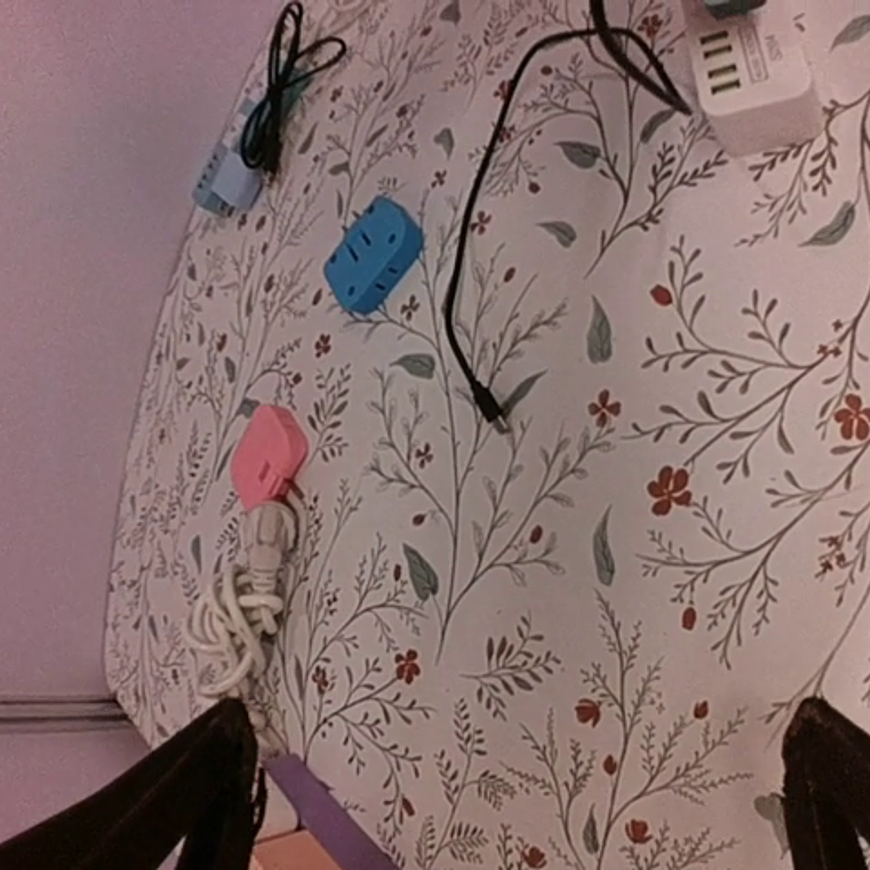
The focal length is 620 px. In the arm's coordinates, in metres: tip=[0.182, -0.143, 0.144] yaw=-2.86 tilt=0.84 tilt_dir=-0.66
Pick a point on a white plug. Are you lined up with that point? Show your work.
White plug: at (754, 77)
Going straight down, the gripper lands at: (733, 637)
Gap right in the image ≈ 0.038 m
Gap up in the image ≈ 0.215 m
Image right, in the arm's axes = (cos(yaw), sin(yaw)) = (cos(-2.86), sin(-2.86)) = (-0.961, -0.278)
Image up, in the arm's axes = (-sin(yaw), cos(yaw)) = (0.278, -0.961)
Move = gap right * image right + gap up * image up = 0.038 * (-0.961, -0.278) + 0.215 * (0.278, -0.961) = (0.023, -0.217) m
New position = tip + move = (0.182, -0.143) + (0.023, -0.217) = (0.205, -0.360) m
Length of the move = sqrt(0.023^2 + (-0.217)^2) = 0.218 m
Lined up (within 0.02 m)? 0.218 >= 0.02, so no
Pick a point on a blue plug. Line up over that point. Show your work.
Blue plug: at (381, 245)
Going straight down, the gripper lands at: (733, 637)
Gap right in the image ≈ -0.185 m
Gap up in the image ≈ 0.207 m
Image right, in the arm's axes = (cos(yaw), sin(yaw)) = (cos(-2.86), sin(-2.86)) = (-0.961, -0.278)
Image up, in the arm's axes = (-sin(yaw), cos(yaw)) = (0.278, -0.961)
Move = gap right * image right + gap up * image up = -0.185 * (-0.961, -0.278) + 0.207 * (0.278, -0.961) = (0.235, -0.147) m
New position = tip + move = (0.182, -0.143) + (0.235, -0.147) = (0.417, -0.290) m
Length of the move = sqrt(0.235^2 + (-0.147)^2) = 0.277 m
Lined up already (within 0.02 m)? 0.277 >= 0.02, so no
